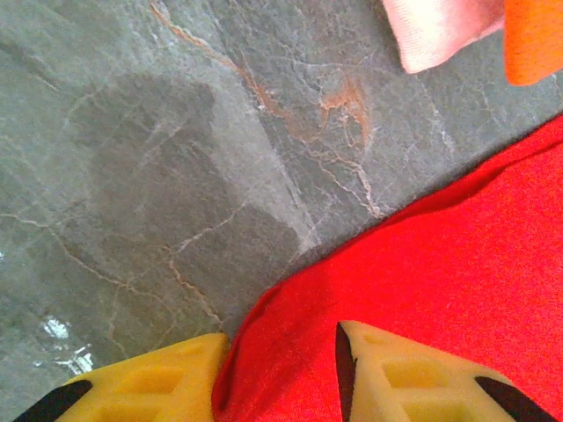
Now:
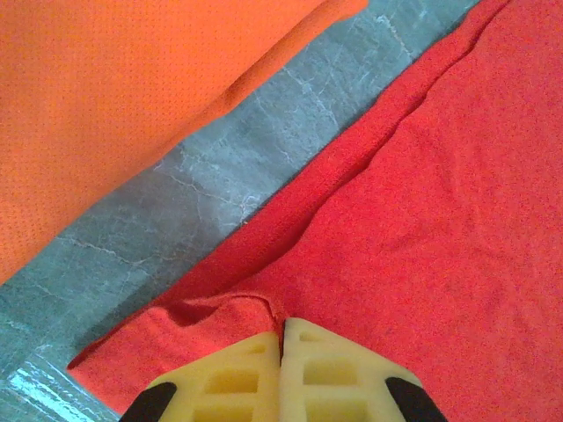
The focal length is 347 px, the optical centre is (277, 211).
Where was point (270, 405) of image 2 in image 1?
on the gripper
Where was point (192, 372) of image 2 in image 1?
on the gripper
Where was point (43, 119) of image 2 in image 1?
out of view
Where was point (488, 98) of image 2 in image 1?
out of view
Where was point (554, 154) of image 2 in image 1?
out of view
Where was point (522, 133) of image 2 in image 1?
out of view
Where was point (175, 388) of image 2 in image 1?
on the gripper
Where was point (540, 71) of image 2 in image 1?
out of view
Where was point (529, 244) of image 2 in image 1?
out of view
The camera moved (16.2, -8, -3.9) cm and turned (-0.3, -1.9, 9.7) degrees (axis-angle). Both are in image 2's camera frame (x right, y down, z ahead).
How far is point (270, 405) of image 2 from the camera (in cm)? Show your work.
In image 1: it moves with the camera, so can't triangulate
Depth by eye: about 5.7 cm
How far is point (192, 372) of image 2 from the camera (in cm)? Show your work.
In image 1: it moves with the camera, so can't triangulate
Depth by eye: about 6.8 cm
